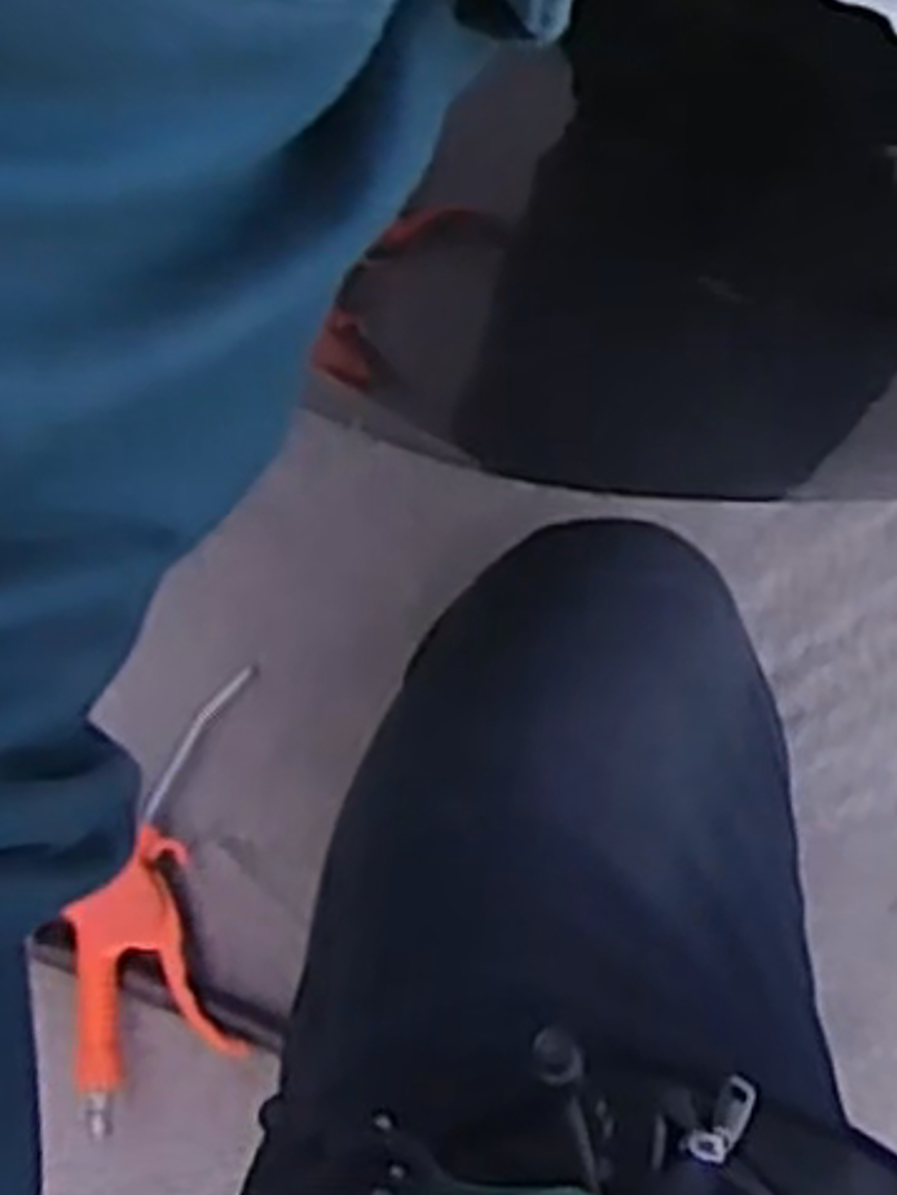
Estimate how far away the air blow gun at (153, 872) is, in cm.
88.6
